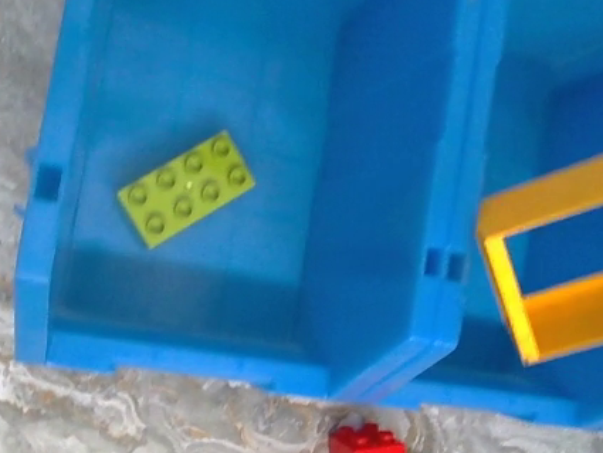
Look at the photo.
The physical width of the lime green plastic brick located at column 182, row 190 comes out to 32 millimeters.
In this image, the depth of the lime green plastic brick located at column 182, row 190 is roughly 275 millimeters.
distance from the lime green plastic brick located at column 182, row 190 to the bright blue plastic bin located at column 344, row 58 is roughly 120 millimeters
